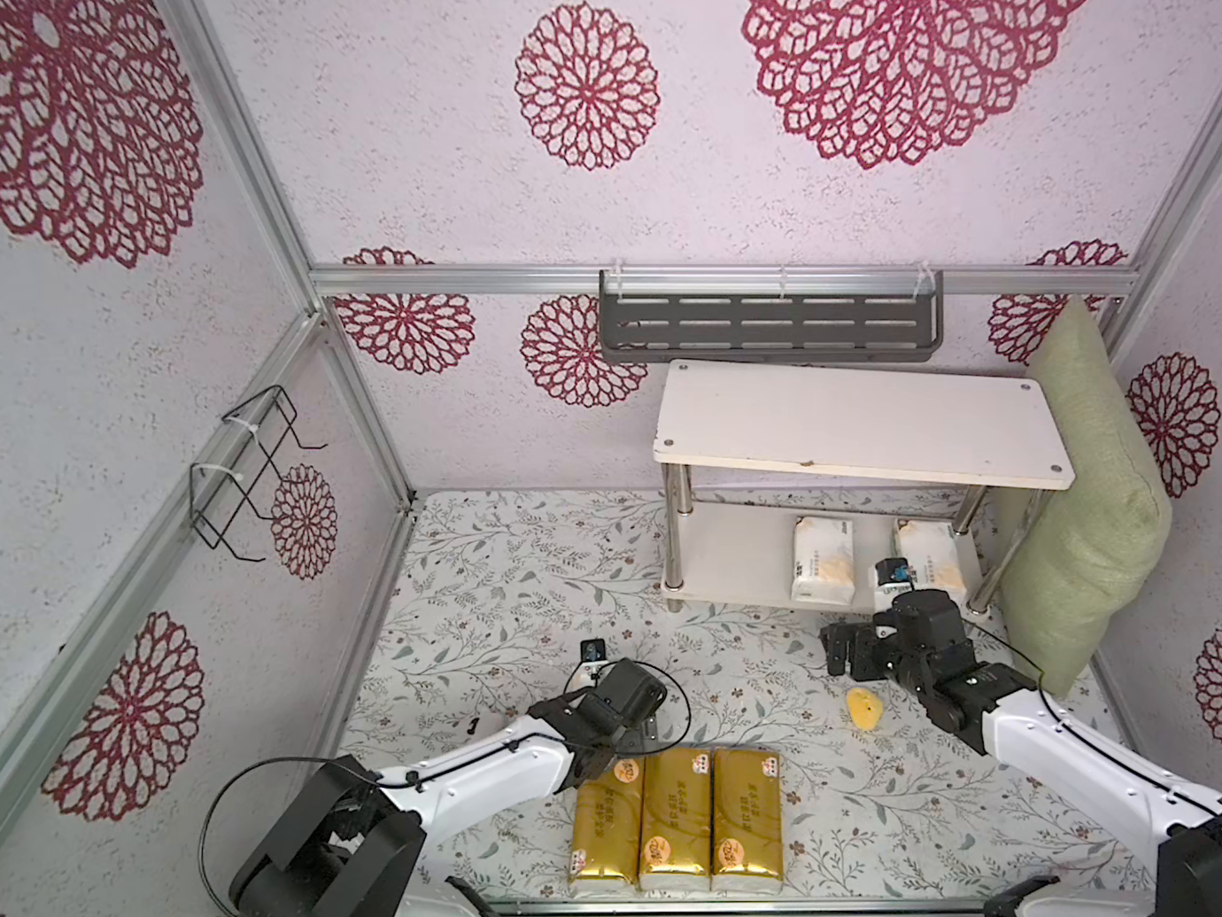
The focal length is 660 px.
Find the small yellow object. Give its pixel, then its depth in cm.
(865, 709), 93.4 cm
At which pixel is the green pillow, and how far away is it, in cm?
(1080, 550), 77.5 cm
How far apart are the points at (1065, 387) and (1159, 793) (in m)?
0.57
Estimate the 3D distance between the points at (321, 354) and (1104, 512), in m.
1.10
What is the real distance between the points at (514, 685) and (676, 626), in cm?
26.3
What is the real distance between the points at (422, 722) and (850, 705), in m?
0.62
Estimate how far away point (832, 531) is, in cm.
102.5
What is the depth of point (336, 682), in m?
1.04
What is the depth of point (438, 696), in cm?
97.6
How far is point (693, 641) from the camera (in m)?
1.04
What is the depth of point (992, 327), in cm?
104.2
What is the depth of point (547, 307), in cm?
100.4
